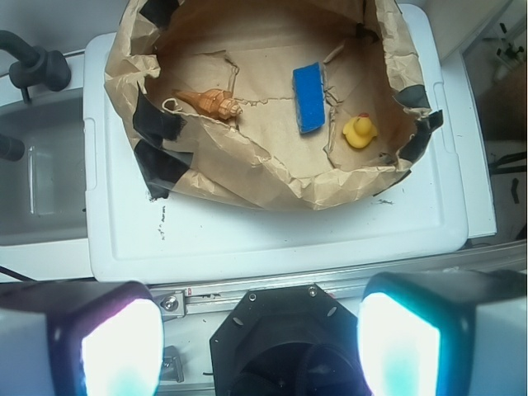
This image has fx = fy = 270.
Not the length, the width: how wide is the blue sponge at (307, 77)?
2.8 centimeters
Quick question, how long is the blue sponge at (307, 77)?
(A) 6.5 centimeters (B) 22.1 centimeters (C) 40.8 centimeters (D) 12.0 centimeters
A
Let me check the distance from the blue sponge at (307, 77) to the yellow duck at (360, 131).
(A) 7.7 centimeters (B) 17.3 centimeters (C) 25.9 centimeters (D) 11.5 centimeters
A
